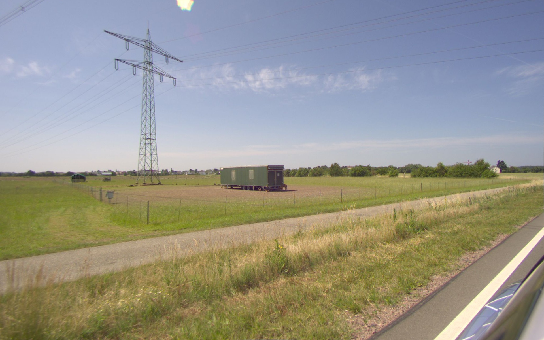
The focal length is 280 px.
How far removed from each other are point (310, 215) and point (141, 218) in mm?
8518

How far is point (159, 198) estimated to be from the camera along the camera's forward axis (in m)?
26.9

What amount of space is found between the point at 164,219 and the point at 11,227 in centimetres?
615

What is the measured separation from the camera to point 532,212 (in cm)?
973

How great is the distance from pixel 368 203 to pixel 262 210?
7.99 meters

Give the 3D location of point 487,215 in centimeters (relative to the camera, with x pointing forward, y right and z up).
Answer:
(960, 748, -160)

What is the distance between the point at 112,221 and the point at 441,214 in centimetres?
1400

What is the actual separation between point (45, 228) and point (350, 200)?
19.4 metres

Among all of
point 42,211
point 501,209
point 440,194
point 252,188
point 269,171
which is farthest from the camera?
point 252,188

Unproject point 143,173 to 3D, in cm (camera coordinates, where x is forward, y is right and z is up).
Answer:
(5775, -2566, -128)

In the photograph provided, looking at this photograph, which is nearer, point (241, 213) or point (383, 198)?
point (241, 213)

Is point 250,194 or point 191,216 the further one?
point 250,194

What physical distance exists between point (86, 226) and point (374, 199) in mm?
20864

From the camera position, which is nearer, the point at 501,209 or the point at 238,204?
the point at 501,209

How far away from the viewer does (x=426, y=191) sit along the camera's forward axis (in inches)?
1257

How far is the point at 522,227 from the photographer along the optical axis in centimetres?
721

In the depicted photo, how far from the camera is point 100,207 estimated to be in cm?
1866

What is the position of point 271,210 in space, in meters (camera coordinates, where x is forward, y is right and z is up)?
(16.95, 0.15, -2.51)

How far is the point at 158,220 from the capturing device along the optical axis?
13.2 m

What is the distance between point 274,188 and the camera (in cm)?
3790

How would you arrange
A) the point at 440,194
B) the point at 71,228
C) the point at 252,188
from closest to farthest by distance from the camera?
the point at 71,228 < the point at 440,194 < the point at 252,188

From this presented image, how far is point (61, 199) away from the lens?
23546 millimetres

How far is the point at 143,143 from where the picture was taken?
2372 inches
